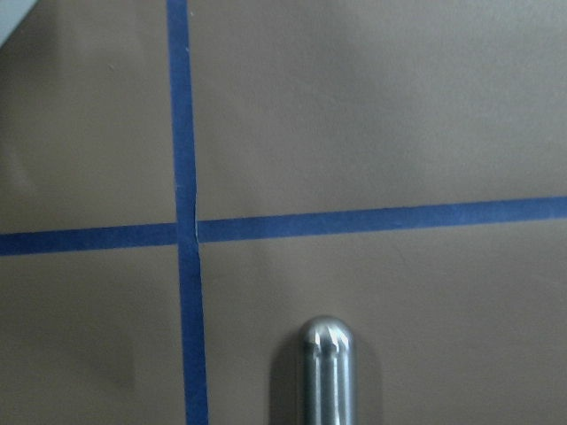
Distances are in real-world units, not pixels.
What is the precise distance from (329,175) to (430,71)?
6.5cm

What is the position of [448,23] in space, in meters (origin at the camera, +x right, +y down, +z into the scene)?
(0.074, -0.086, 0.185)

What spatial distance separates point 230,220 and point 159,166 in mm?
41

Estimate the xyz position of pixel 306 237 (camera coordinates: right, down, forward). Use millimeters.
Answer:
(10, 10, 181)

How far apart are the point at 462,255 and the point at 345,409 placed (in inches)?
3.18

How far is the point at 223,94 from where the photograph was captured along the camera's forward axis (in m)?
0.187

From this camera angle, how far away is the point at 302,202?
7.18 inches

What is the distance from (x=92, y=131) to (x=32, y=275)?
0.231 feet

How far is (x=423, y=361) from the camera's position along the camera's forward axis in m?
0.176

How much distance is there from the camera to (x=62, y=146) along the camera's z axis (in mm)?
188

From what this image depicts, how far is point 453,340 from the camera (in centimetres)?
17.6

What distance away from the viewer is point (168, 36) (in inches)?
7.47

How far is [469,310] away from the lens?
0.580ft

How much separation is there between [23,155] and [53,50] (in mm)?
51

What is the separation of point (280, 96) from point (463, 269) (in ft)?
0.364

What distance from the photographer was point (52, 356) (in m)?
0.182

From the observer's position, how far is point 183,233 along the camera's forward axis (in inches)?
7.23

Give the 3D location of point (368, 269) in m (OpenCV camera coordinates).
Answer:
(0.037, 0.024, 0.179)
